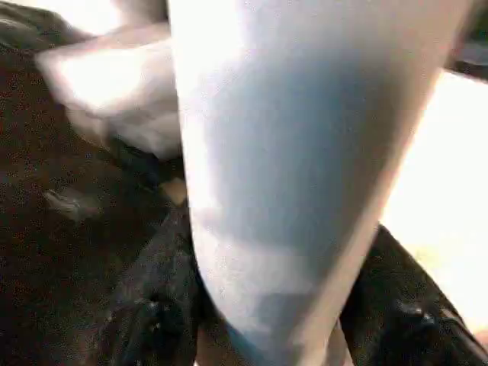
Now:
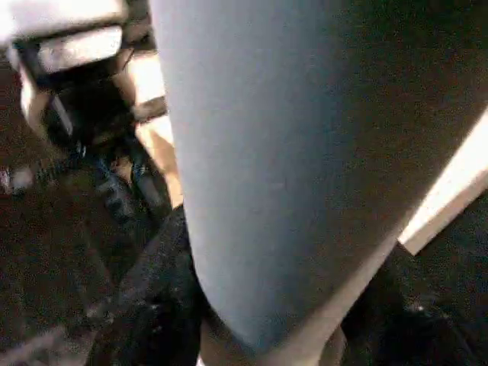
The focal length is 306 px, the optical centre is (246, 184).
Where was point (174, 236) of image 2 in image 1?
on the gripper
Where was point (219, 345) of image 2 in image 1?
on the gripper
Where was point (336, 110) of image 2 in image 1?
moved
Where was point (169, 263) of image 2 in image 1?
on the gripper
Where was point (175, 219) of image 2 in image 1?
on the gripper
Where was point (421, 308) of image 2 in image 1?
on the gripper
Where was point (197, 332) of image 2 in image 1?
on the gripper
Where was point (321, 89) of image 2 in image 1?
moved
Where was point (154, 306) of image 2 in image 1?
on the gripper
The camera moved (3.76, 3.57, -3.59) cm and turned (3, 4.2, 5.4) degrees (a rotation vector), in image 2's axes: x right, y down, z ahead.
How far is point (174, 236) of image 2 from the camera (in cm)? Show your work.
In image 1: it moves with the camera, so can't triangulate
Estimated depth ≈ 8.2 cm
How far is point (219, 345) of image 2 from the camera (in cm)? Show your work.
In image 1: it moves with the camera, so can't triangulate
Estimated depth ≈ 8.3 cm
